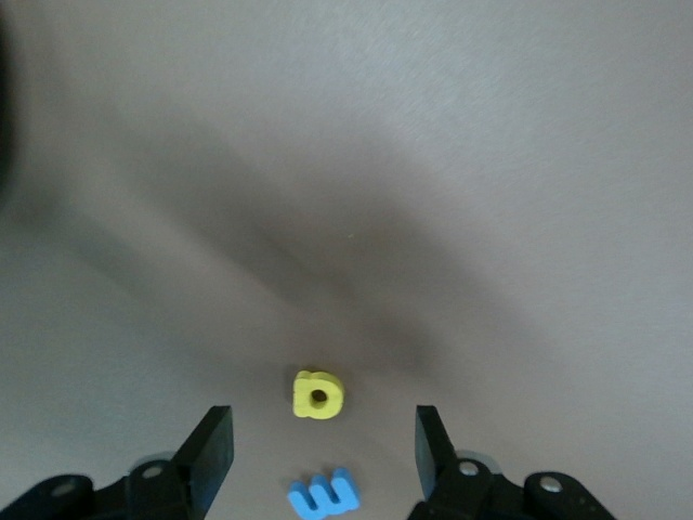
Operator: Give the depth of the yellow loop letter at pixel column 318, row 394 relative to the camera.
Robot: 221 millimetres
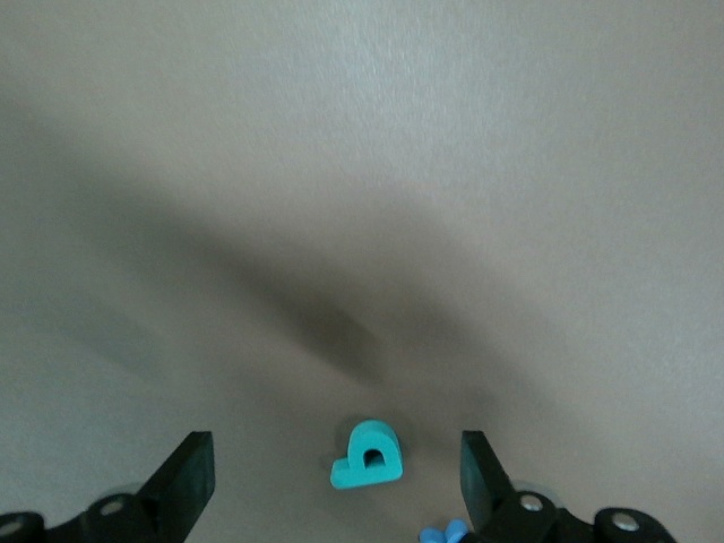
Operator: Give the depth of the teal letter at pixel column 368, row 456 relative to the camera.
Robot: 187 millimetres
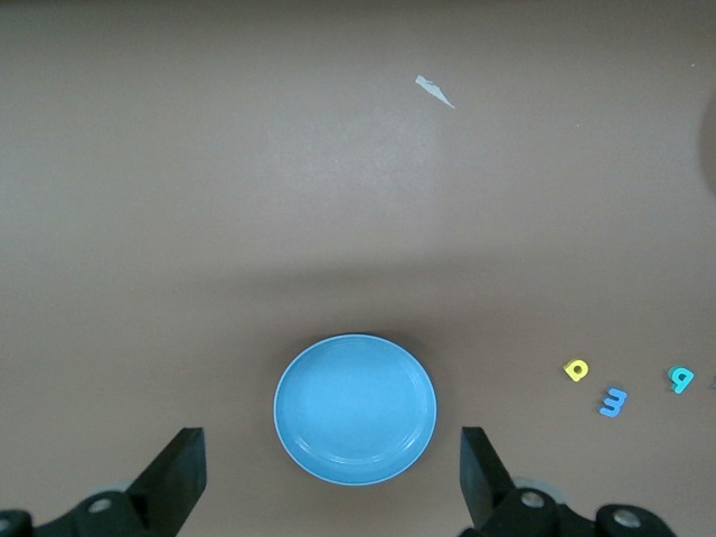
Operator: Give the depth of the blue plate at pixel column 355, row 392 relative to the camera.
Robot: 543 millimetres
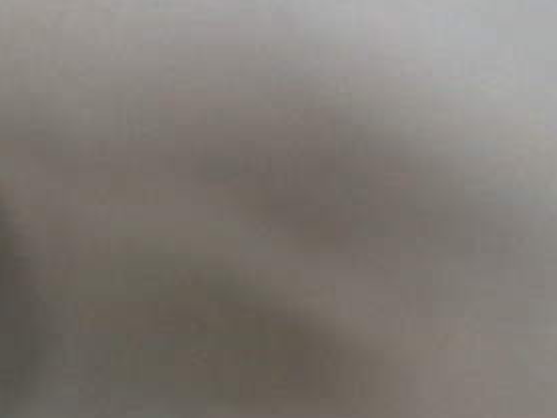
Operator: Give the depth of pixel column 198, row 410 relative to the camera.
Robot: 270 millimetres
